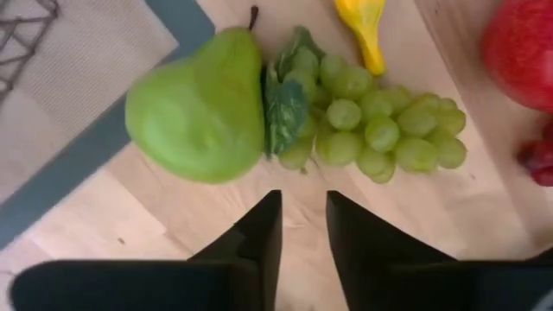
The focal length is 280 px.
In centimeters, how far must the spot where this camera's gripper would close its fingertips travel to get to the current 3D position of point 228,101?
5.8

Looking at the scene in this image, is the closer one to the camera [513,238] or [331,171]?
[331,171]

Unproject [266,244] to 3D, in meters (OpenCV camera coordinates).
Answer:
(-0.003, 0.020, 0.066)

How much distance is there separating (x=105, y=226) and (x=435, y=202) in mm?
259

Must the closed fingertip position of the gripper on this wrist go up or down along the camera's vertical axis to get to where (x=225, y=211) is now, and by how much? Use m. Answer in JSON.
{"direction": "down", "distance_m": 0.022}

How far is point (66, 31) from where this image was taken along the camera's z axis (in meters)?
0.17

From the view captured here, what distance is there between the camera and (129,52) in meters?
0.18

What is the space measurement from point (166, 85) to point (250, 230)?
0.08m

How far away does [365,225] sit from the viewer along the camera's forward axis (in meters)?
0.08

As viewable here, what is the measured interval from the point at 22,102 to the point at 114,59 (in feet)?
0.23

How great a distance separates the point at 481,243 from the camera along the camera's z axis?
0.23 m

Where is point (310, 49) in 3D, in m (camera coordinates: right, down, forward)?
(0.020, -0.067, 0.172)

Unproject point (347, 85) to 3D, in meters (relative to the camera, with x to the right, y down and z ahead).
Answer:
(0.037, -0.039, 0.150)

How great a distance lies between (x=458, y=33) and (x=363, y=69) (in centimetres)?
8.2

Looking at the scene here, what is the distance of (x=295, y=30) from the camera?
0.576ft

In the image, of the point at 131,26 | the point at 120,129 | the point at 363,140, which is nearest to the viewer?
the point at 363,140

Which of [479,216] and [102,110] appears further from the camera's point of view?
[479,216]

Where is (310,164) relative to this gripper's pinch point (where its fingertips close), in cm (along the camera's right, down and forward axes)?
(1.3, -1.4, 9.6)

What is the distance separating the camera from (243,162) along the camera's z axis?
13.4 cm

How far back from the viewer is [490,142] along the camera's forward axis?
0.667ft

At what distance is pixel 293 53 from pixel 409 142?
0.08 metres

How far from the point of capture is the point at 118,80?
0.18m

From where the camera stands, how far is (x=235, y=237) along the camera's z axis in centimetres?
7.0

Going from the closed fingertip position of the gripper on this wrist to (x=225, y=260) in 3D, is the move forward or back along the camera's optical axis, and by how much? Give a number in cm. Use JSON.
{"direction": "back", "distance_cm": 5.1}

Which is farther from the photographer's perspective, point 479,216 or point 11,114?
point 479,216

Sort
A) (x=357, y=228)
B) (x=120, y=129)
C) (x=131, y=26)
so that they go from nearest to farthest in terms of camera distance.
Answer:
(x=357, y=228) → (x=131, y=26) → (x=120, y=129)

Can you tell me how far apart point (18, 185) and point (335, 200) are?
0.24 m
